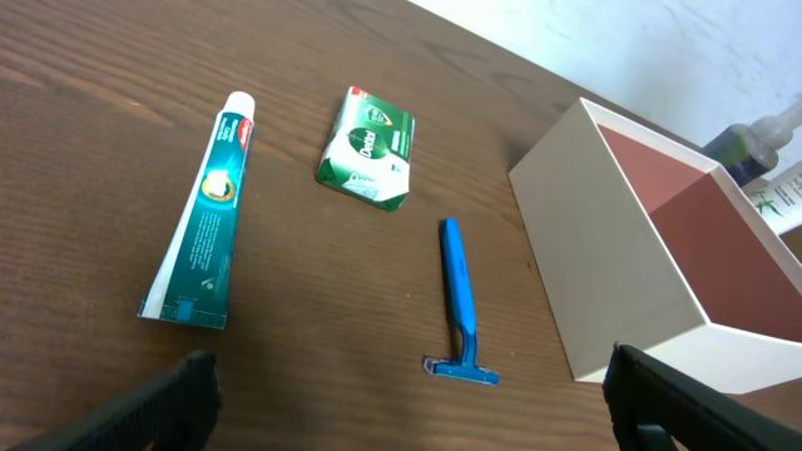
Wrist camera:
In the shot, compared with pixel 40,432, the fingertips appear higher.
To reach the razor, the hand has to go right.
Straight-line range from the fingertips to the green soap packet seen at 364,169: 17.4 cm.
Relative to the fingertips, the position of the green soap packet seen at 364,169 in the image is higher.
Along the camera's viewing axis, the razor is 21.7 cm out.
